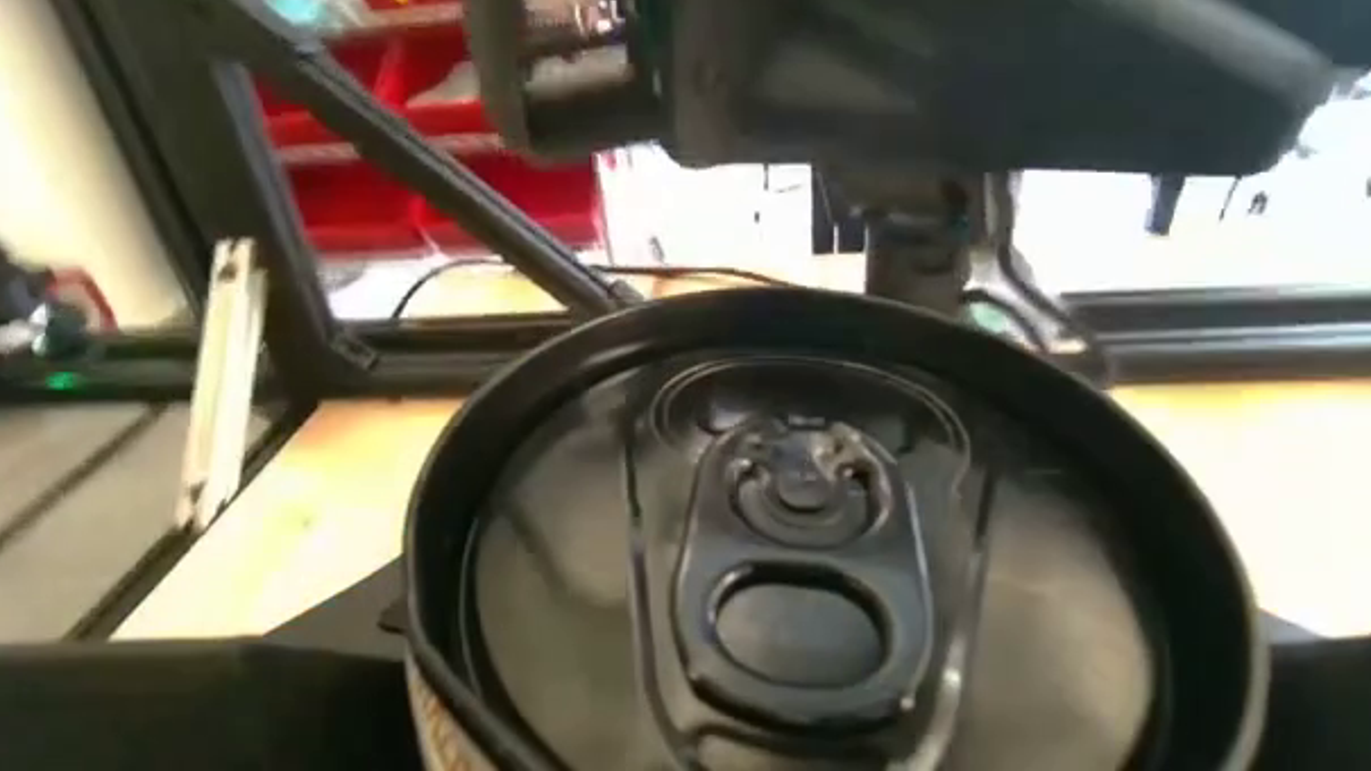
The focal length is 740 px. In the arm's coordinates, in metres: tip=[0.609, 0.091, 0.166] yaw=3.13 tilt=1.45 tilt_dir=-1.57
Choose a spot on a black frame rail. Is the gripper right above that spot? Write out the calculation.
Black frame rail: pixel (427, 182)
Going straight down, the gripper lands: below the picture
Error right in the picture: about -0.137 m
Error up in the picture: about 0.280 m
Picture right, in the arm's axes = (cos(yaw), sin(yaw)) = (cos(3.13), sin(3.13)) = (-1.000, 0.012)
Picture up, in the arm's axes = (-sin(yaw), cos(yaw)) = (-0.012, -1.000)
Move = error right * picture right + error up * picture up = -0.137 * (-1.000, 0.012) + 0.280 * (-0.012, -1.000) = (0.134, -0.282) m
Target = tip + move = (0.609, 0.091) + (0.134, -0.282) = (0.743, -0.191) m
Length of the move = sqrt(0.134^2 + (-0.282)^2) = 0.312 m
Lined up (within 0.02 m)? 0.312 >= 0.02, so no
